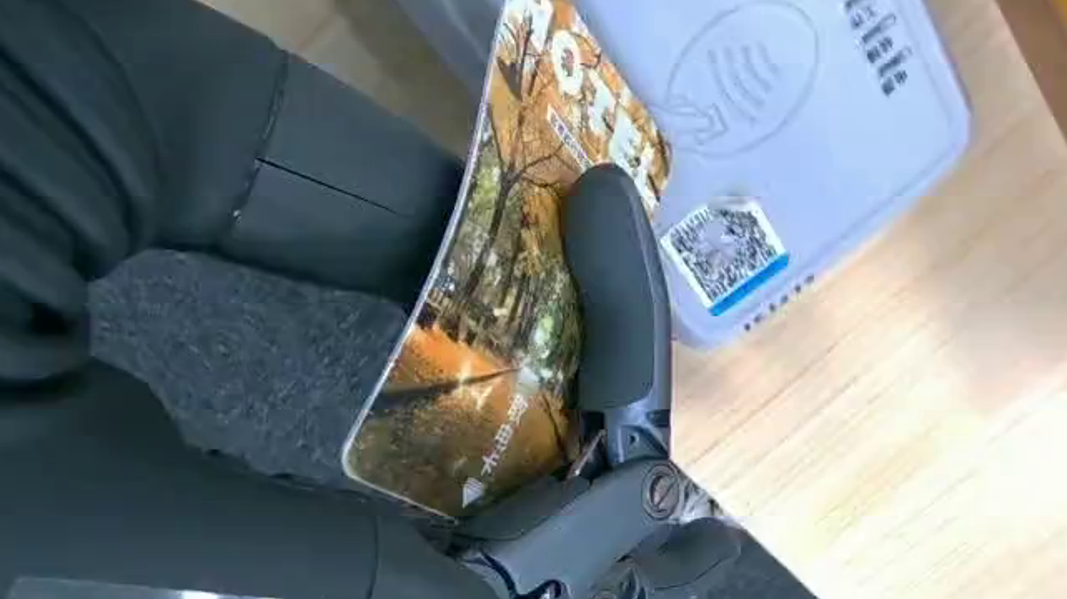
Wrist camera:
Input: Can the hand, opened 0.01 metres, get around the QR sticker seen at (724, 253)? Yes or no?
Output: No
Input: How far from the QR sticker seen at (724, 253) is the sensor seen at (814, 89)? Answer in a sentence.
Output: The estimated distance from the QR sticker seen at (724, 253) to the sensor seen at (814, 89) is 0.038 metres.
